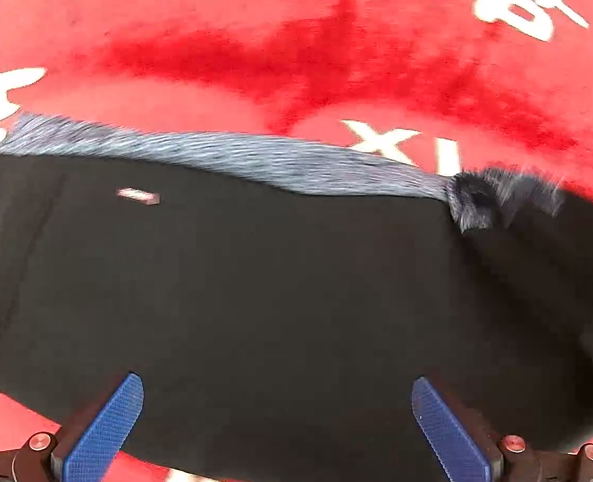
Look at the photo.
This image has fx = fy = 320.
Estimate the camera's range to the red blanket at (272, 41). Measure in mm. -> Approximately 212 mm
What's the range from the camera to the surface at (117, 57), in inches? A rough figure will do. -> Approximately 9 in
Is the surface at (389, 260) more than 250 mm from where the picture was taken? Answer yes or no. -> No
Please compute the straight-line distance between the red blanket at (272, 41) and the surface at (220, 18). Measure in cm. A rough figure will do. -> Approximately 4 cm
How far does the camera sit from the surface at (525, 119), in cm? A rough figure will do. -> Approximately 23 cm
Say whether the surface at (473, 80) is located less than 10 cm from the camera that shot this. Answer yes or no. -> No
